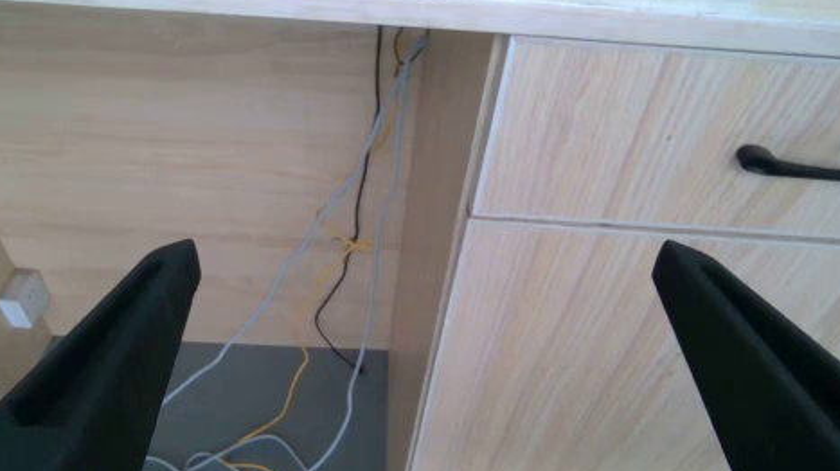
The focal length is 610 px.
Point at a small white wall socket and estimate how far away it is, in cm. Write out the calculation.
Location: (22, 299)
Endpoints: (9, 326), (39, 273)
Apparent span = √((39 − 9)² + (326 − 273)²) = 61 px
True span ≈ 11.4 cm
Distance from the camera = focal length × true span / apparent span = 610 × 11.4 / 61 = 114.0 cm
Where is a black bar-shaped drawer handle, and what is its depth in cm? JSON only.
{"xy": [839, 169], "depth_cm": 36.3}
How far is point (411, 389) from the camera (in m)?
0.688
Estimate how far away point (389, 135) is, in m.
0.955
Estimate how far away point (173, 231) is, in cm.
112.3
